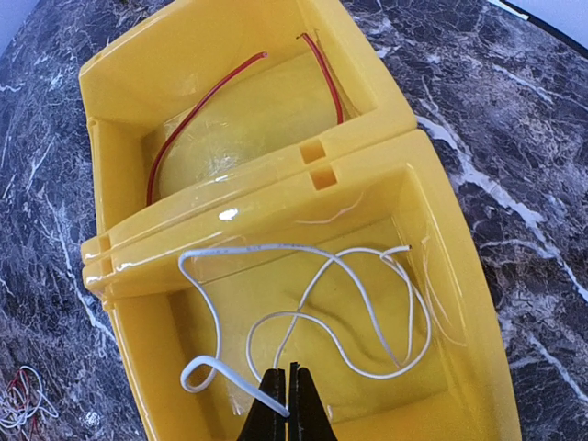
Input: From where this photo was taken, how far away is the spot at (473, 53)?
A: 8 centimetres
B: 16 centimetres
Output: B
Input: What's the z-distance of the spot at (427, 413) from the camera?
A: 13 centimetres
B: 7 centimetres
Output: A
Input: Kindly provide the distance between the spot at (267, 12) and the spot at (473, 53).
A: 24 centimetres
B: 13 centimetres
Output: B
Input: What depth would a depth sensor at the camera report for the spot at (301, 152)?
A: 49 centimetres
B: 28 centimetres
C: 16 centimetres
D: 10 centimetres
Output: D
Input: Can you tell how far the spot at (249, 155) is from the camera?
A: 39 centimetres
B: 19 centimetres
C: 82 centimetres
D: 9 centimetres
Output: B
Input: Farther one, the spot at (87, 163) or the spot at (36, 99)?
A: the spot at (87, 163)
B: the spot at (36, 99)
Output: B
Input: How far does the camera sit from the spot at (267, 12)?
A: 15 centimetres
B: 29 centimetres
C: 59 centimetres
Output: A
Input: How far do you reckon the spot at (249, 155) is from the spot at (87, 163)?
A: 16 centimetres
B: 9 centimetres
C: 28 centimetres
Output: A
